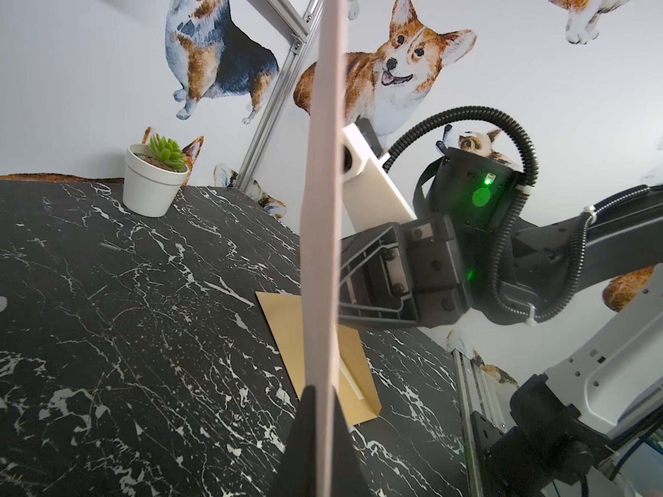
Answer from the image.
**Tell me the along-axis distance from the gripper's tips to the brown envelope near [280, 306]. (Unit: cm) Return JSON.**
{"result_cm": 29.8}

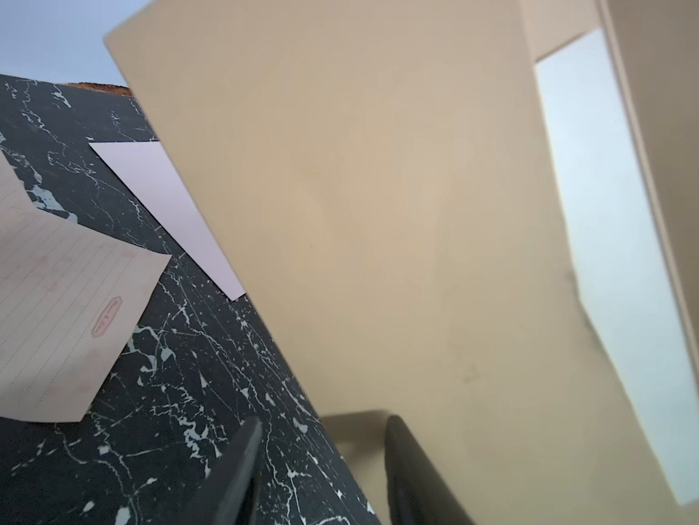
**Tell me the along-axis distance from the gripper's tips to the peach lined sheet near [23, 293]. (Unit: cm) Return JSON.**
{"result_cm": 10.6}

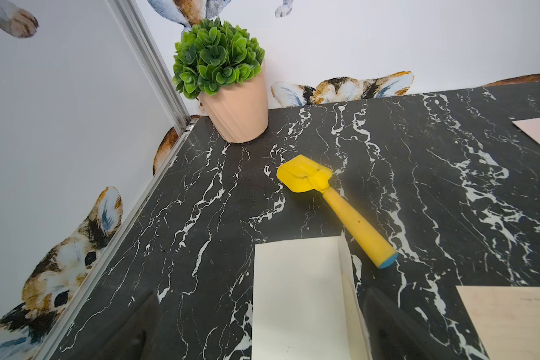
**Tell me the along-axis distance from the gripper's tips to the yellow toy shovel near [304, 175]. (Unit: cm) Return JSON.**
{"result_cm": 21.0}

